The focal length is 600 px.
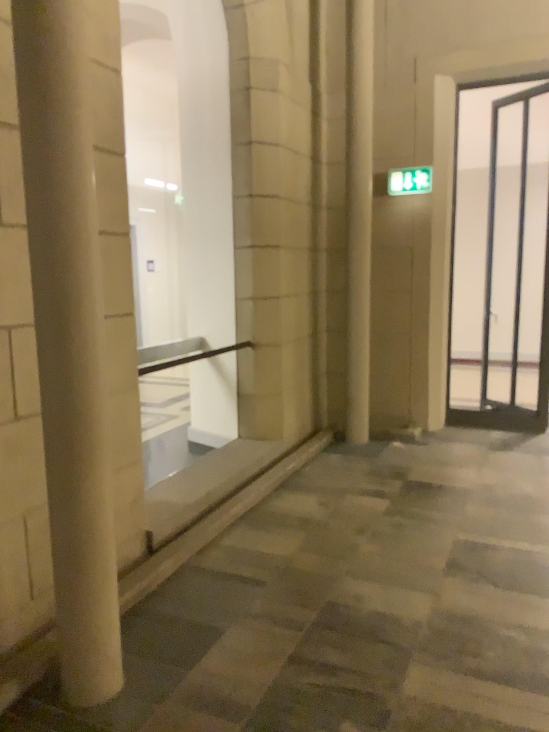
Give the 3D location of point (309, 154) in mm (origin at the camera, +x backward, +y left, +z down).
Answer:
(-4984, -296, -1695)

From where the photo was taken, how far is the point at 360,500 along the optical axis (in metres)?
3.90

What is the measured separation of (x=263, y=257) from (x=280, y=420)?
1342mm

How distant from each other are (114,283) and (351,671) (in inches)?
80.5

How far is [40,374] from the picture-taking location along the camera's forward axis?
6.66 ft

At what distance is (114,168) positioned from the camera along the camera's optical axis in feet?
9.54

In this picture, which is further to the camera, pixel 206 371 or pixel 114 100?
pixel 206 371

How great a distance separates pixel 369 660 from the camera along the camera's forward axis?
2322 mm

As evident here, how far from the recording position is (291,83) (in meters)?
4.78

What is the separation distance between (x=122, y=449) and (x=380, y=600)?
1481mm

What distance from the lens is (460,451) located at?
486 cm

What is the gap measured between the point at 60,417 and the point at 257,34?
374cm

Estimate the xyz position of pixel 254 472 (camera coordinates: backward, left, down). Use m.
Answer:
(-4.36, 0.14, 0.83)

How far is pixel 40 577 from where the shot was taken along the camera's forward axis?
2.57m

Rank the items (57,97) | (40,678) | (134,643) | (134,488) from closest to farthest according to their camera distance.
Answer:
(57,97) < (40,678) < (134,643) < (134,488)

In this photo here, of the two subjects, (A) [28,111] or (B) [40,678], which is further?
(B) [40,678]

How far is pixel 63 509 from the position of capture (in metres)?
2.06

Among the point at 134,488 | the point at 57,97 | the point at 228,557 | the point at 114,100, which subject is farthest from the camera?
the point at 134,488

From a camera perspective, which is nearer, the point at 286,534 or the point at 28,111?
the point at 28,111

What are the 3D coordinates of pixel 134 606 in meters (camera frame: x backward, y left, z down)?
(-2.72, 0.63, 1.13)

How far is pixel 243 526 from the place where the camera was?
3.54 meters

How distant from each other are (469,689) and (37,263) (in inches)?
83.6

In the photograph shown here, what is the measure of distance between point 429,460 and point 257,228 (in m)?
2.26
